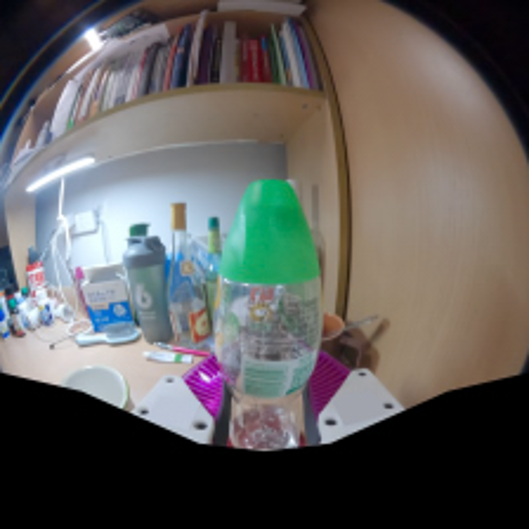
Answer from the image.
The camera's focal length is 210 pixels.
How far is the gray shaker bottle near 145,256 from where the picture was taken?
32.5 cm.
